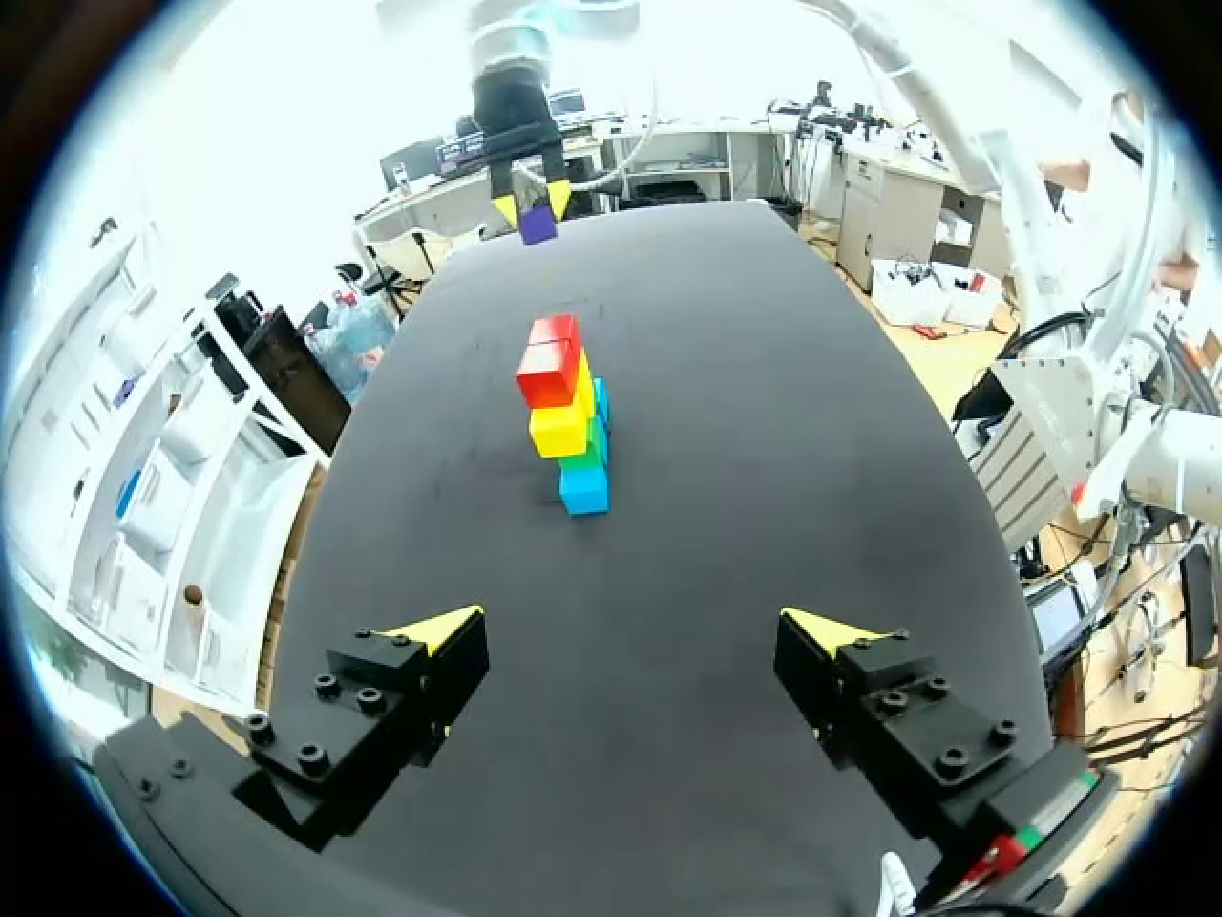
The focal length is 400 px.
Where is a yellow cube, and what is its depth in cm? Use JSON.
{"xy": [558, 428], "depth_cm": 25.0}
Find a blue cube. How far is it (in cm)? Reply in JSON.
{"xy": [583, 486], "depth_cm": 28.8}
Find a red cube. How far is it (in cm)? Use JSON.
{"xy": [548, 363], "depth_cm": 23.8}
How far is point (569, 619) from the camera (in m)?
0.264
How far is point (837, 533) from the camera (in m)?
0.270
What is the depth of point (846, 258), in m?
1.794
